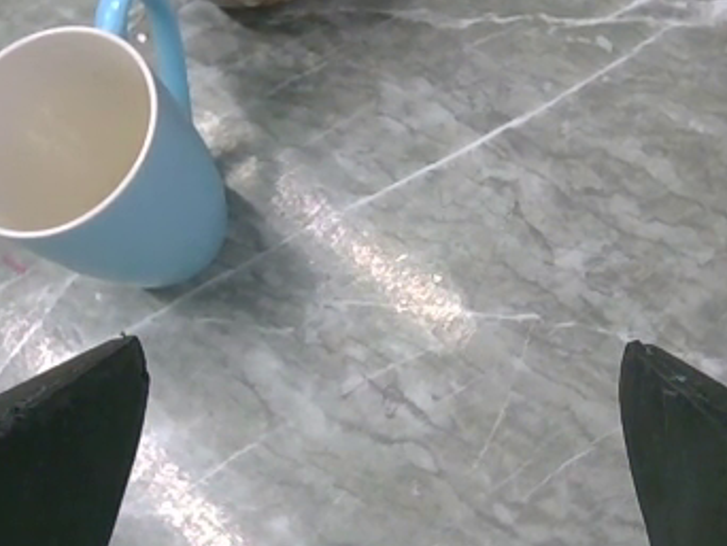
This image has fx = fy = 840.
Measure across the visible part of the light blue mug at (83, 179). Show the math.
Physical size ≈ 9.6 cm
Opposite edges: (42, 32), (112, 279)
Size in the image = √((112 - 42)² + (279 - 32)²) = 257 px
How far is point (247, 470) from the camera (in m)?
0.351
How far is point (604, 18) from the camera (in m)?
0.391
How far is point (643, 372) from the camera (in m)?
0.136
